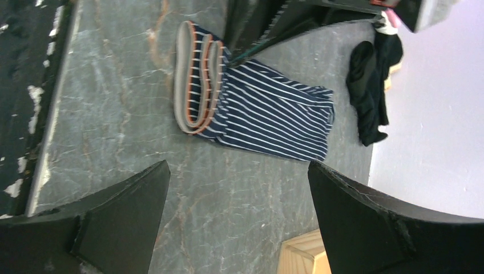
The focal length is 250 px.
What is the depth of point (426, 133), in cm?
61.4
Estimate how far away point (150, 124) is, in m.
0.176
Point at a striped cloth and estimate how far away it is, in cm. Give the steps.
Location: (246, 108)
Endpoints: (225, 146), (265, 65)
Span in pixels = sqrt((265 - 225)**2 + (146 - 65)**2) = 90 px
Actual span ~ 9.0 cm
Distance = focal length * actual span / span in pixels = 250 * 9.0 / 90 = 25.0 cm
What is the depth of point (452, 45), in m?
0.606
